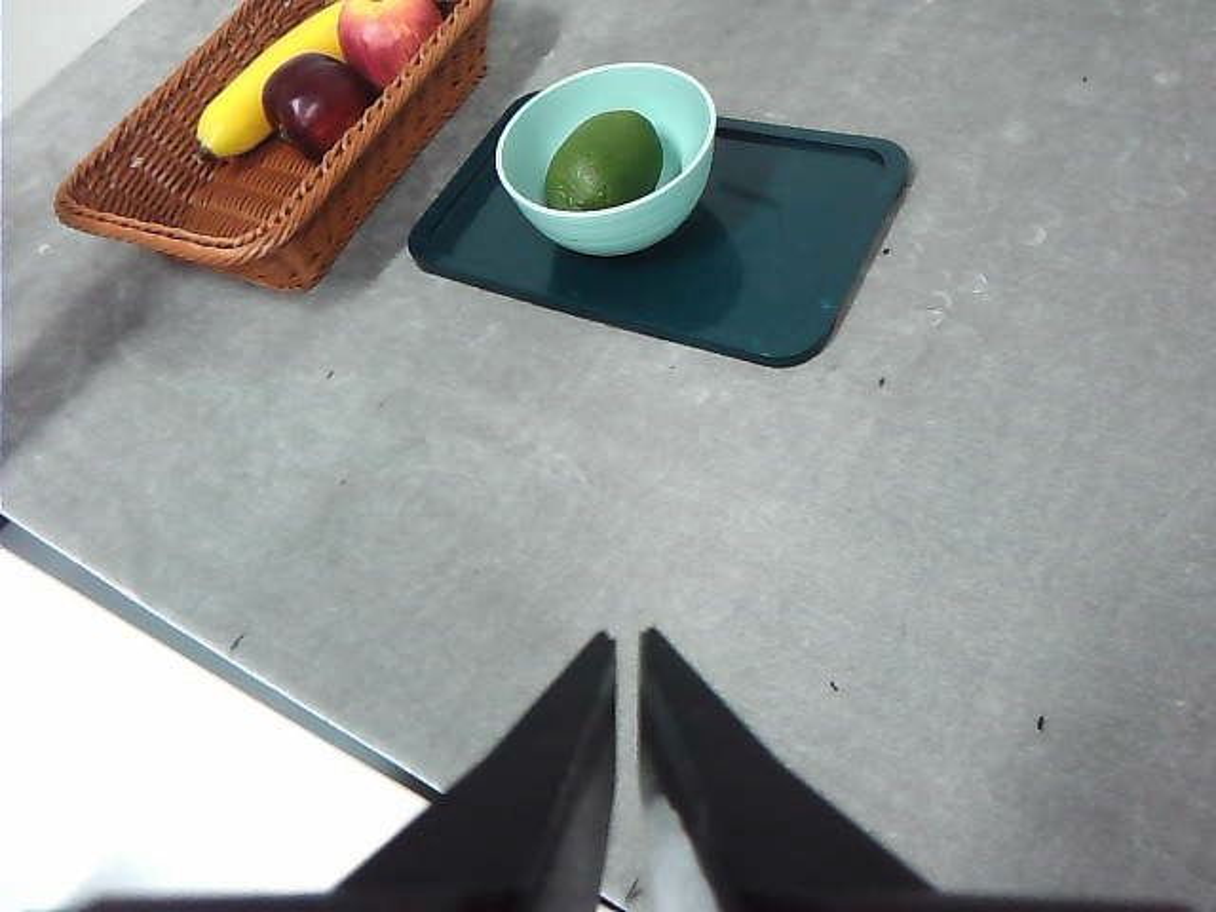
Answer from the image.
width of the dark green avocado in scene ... 59 millimetres
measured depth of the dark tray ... 464 millimetres
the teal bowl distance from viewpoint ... 428 millimetres
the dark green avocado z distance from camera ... 446 millimetres
